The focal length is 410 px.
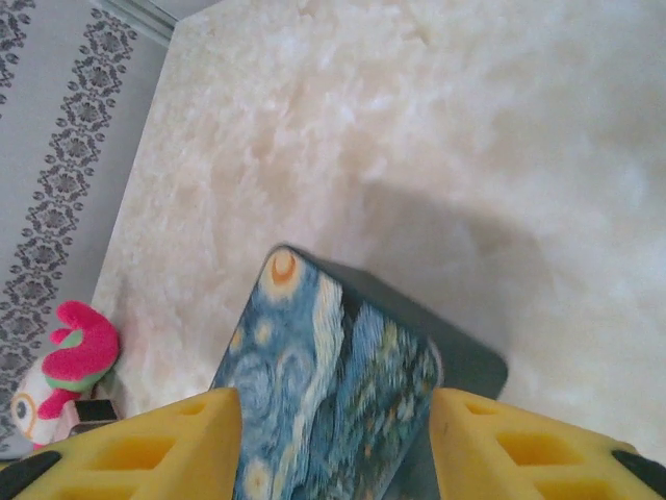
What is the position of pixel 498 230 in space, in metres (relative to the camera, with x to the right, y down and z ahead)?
(0.092, -0.013, 0.227)

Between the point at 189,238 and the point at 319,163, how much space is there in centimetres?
20.7

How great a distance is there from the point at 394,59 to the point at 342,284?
201mm

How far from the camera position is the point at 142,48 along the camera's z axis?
2.251 ft

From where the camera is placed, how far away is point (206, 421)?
0.074m

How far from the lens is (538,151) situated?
0.221m

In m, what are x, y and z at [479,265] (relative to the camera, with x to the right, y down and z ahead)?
(0.083, 0.006, 0.231)

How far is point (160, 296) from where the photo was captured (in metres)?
0.490

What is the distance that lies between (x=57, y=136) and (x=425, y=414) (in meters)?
0.709

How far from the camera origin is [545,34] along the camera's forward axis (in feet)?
0.761

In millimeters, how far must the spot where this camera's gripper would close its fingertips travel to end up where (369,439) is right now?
87

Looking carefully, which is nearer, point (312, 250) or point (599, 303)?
point (599, 303)

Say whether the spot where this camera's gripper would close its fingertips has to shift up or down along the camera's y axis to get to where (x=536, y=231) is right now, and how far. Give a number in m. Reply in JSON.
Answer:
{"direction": "up", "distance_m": 0.047}

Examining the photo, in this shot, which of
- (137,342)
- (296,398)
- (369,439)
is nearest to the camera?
(369,439)

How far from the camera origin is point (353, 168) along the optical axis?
315 mm

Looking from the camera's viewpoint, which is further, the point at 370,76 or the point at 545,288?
the point at 370,76

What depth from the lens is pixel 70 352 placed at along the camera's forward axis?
47.8 centimetres

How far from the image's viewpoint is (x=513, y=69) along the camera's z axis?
24.1cm

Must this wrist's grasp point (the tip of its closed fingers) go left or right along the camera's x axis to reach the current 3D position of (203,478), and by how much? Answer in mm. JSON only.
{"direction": "left", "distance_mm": 23}

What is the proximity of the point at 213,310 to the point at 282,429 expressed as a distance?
0.223 meters

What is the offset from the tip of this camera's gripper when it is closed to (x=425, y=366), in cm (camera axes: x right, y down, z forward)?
(3.5, 0.8, 6.6)

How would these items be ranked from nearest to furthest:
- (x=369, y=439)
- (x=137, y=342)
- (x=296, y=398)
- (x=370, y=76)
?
(x=369, y=439)
(x=296, y=398)
(x=370, y=76)
(x=137, y=342)

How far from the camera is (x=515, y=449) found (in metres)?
0.072

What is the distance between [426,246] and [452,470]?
187 mm

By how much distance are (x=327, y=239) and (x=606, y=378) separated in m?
0.198

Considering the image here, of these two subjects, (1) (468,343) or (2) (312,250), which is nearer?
(1) (468,343)

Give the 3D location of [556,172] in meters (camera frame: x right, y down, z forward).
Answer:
(0.117, -0.043, 0.213)
